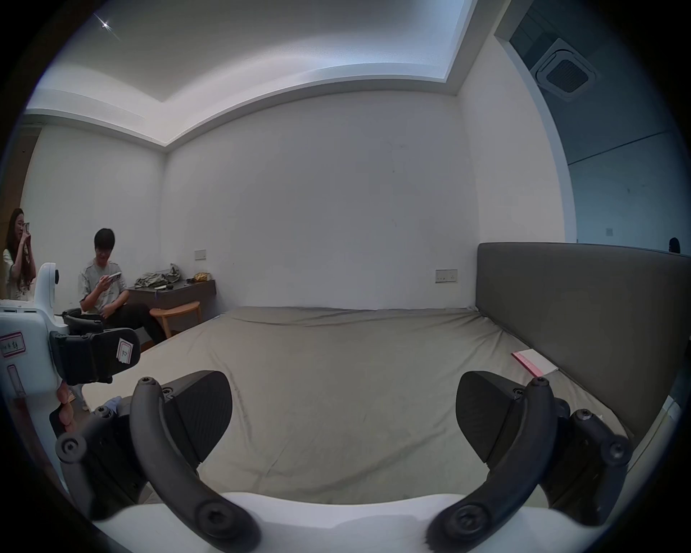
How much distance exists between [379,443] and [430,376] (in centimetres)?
35.0

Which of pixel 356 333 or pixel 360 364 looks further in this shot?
pixel 356 333

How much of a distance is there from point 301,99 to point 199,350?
206.2 cm

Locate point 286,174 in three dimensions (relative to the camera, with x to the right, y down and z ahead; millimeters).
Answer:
(-472, -822, 1464)

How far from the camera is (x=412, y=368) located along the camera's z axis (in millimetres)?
727

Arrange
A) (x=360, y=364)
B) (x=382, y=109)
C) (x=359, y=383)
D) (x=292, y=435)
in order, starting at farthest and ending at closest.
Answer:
1. (x=382, y=109)
2. (x=360, y=364)
3. (x=359, y=383)
4. (x=292, y=435)

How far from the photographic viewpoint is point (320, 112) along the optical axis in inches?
53.03

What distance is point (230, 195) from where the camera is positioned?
1559 mm

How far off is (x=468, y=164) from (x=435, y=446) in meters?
1.729

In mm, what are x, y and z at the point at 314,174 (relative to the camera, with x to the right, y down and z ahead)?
(-243, -792, 1434)

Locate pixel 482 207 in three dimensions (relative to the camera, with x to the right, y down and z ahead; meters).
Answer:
(1.004, -0.509, 1.234)

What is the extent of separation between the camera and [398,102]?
1240 millimetres

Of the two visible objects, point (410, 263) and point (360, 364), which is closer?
point (360, 364)

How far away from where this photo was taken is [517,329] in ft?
2.628

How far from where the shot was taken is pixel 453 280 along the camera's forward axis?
139.1cm

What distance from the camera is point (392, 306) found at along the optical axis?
148.5 cm

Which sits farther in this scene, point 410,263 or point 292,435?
point 410,263

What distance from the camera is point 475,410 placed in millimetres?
65

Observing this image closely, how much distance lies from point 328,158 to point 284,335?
1295 millimetres

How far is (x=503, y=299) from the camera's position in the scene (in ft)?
3.158

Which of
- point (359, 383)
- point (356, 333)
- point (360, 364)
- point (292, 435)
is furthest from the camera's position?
point (356, 333)

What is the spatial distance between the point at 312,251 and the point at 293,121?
3.825 ft

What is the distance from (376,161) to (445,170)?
1.710ft
